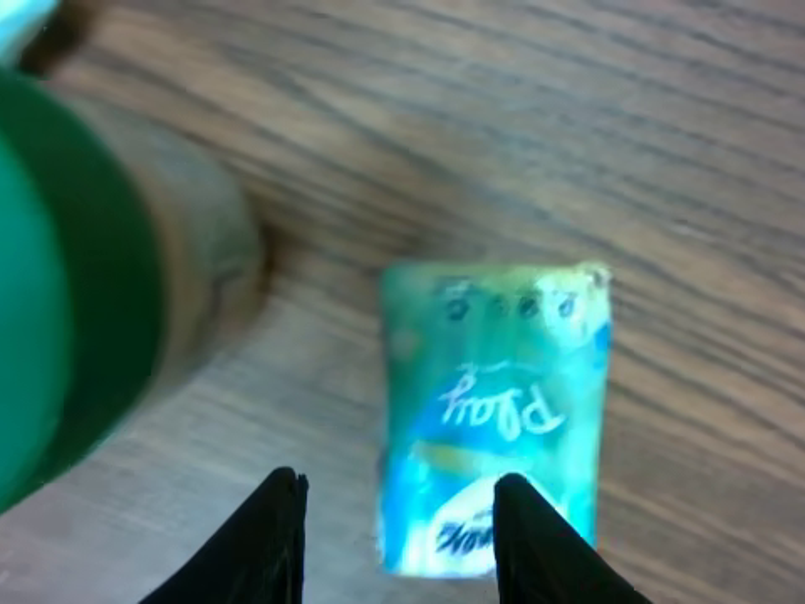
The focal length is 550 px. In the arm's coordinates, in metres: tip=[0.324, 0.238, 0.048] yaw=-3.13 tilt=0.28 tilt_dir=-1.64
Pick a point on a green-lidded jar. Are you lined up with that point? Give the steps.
Green-lidded jar: at (74, 250)
Spot straight below the gripper: (410, 398)
Error right in the picture ≈ -0.040 m
Error up in the picture ≈ 0.044 m
Picture right, in the arm's axes = (cos(yaw), sin(yaw)) = (cos(-3.13), sin(-3.13)) = (-1.000, -0.012)
Picture up, in the arm's axes = (-sin(yaw), cos(yaw)) = (0.012, -1.000)
Move = error right × picture right + error up × picture up = -0.040 × (-1.000, -0.012) + 0.044 × (0.012, -1.000) = (0.041, -0.044) m
Goal = tip + move = (0.324, 0.238) + (0.041, -0.044) = (0.365, 0.194) m
Length of the move = √(0.041² + (-0.044)²) = 0.060 m
Lined up (within 0.02 m)? 0.060 ≥ 0.02, so no
